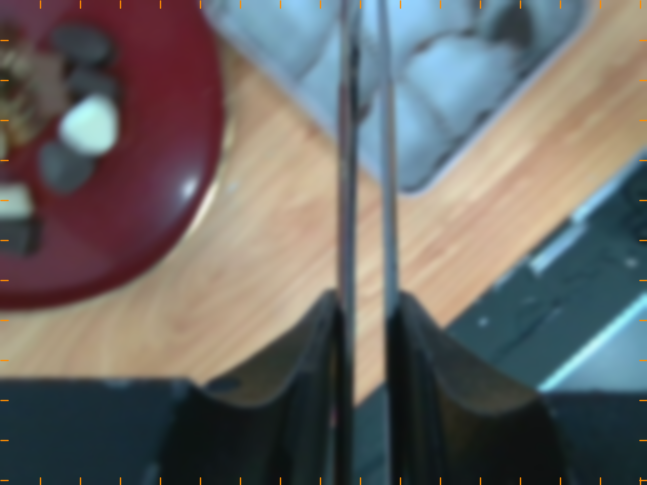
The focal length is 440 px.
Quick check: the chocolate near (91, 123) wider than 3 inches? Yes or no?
no
